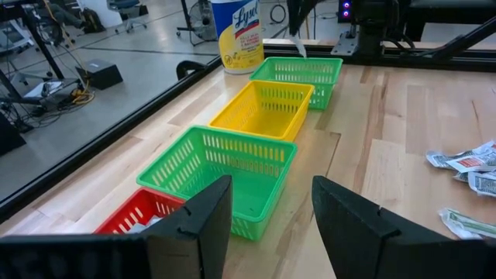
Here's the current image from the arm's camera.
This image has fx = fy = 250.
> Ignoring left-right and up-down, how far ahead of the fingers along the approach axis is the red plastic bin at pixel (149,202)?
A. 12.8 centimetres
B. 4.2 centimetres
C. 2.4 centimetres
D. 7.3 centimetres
A. 12.8 centimetres
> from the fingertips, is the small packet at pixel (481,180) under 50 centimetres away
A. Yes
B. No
A. Yes
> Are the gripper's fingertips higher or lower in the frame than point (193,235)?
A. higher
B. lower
A. higher
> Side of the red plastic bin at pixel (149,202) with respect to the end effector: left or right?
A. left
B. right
A. left
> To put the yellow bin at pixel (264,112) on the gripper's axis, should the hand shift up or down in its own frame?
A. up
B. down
B. down
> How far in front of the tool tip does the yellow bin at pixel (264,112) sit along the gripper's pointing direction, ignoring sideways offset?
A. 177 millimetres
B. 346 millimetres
B. 346 millimetres
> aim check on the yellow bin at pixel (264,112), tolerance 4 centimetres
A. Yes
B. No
B. No
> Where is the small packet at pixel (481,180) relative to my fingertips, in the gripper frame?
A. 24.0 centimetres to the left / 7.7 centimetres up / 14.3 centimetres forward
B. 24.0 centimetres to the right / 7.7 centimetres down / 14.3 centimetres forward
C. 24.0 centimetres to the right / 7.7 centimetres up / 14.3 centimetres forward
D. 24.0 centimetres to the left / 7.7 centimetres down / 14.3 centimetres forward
B. 24.0 centimetres to the right / 7.7 centimetres down / 14.3 centimetres forward
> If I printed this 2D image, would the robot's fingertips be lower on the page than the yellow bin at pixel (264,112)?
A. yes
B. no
A. yes
